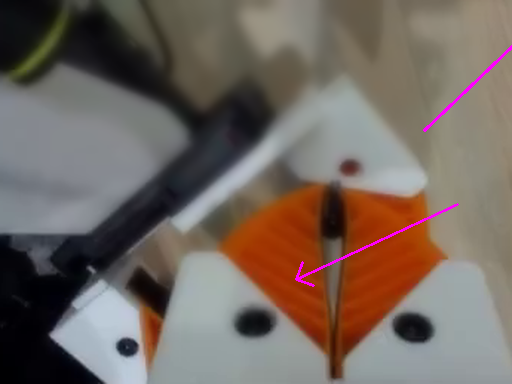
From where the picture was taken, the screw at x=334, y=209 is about 0.162 meters away.
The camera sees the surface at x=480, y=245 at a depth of 0.397 meters.
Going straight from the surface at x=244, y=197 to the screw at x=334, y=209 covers 0.259 meters.
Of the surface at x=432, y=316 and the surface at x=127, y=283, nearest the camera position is the surface at x=432, y=316.
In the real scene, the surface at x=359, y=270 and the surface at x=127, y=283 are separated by 0.152 meters, point to point.
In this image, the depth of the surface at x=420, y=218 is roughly 0.232 meters.
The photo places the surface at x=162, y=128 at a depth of 0.213 meters.
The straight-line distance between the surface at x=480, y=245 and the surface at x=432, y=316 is 0.311 meters.
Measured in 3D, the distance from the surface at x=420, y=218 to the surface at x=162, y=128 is 0.115 meters.
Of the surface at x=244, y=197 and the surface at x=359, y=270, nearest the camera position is the surface at x=359, y=270.
